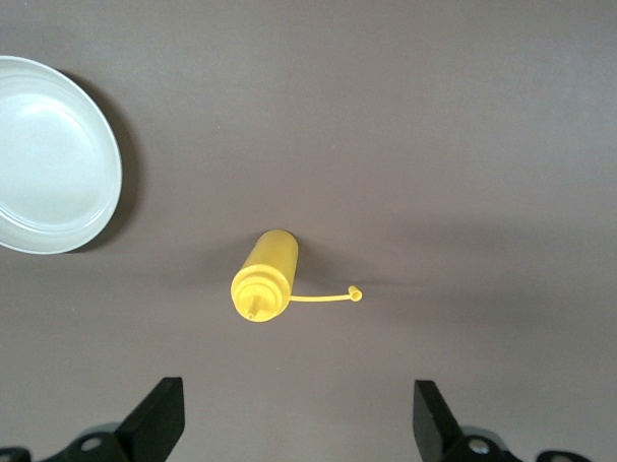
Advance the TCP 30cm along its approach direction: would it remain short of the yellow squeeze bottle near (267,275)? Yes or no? no
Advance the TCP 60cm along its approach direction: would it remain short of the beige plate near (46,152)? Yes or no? no
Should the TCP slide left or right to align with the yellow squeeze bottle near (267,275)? left
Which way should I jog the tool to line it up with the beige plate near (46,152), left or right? left
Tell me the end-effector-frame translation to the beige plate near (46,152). left: 28.8cm / up: 12.9cm / forward: 27.2cm
